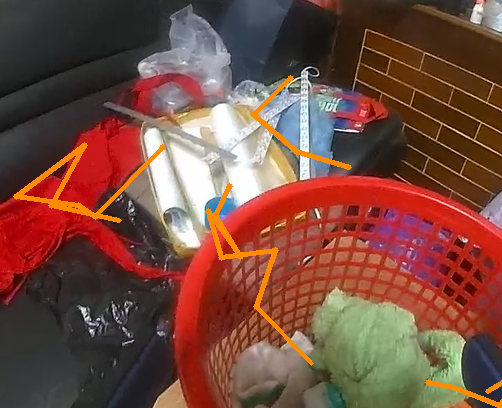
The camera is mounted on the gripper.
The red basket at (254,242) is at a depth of two hundred five millimetres.
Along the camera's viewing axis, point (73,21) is seven hundred sixty-eight millimetres out.
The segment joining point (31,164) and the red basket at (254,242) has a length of seven hundred thirty-one millimetres.
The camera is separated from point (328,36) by one thousand forty-seven millimetres.
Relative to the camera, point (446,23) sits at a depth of seven hundred eighty-five millimetres.
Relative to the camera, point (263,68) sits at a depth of nine hundred forty-two millimetres.
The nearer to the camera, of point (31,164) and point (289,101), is point (31,164).
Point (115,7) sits eight hundred thirty-two millimetres from the camera.
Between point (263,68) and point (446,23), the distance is four hundred sixty-eight millimetres.
